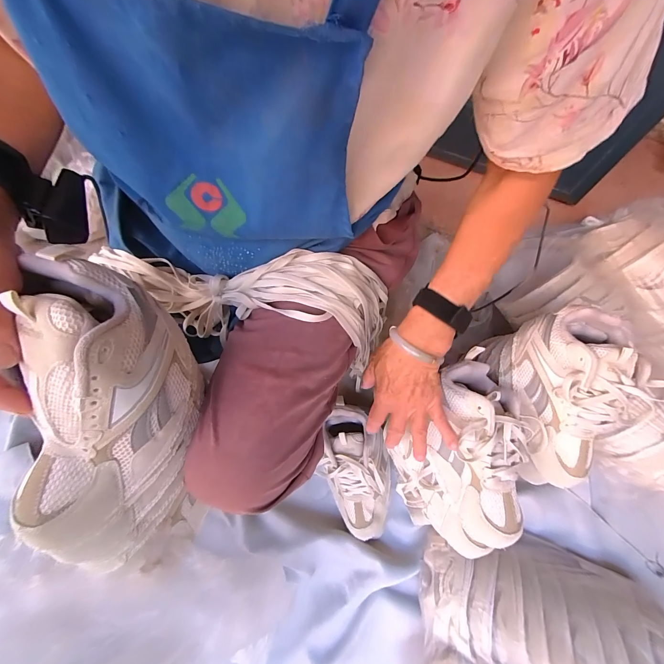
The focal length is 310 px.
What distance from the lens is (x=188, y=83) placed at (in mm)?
188

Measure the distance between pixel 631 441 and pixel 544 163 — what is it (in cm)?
47.8

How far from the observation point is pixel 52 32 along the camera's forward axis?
0.173m

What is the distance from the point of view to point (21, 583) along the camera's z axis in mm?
291

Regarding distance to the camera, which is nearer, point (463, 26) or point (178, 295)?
point (463, 26)

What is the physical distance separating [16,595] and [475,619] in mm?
561

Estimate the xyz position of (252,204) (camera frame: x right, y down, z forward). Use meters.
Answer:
(-0.069, -0.109, 0.266)

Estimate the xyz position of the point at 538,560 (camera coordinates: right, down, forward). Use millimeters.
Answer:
(336, 372, 510)

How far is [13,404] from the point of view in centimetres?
21.8

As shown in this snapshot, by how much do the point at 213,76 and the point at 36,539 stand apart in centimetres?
33.9

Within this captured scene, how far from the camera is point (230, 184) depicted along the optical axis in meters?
0.257

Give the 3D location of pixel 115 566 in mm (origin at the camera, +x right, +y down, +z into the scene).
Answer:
(-205, 222, 296)

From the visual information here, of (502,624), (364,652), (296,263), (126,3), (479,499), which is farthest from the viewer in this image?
(364,652)

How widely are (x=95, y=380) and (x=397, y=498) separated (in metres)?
0.586

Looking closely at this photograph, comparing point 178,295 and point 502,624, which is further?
point 502,624

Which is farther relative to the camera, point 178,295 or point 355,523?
point 355,523

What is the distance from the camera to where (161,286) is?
380 millimetres

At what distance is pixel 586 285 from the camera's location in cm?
52.2

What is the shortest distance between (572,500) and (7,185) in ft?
3.000

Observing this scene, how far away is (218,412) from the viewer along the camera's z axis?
277 mm

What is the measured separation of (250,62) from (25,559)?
0.492 metres

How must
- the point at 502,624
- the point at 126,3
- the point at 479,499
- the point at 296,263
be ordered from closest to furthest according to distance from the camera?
the point at 126,3
the point at 296,263
the point at 479,499
the point at 502,624

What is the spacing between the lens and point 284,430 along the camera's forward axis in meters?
0.282
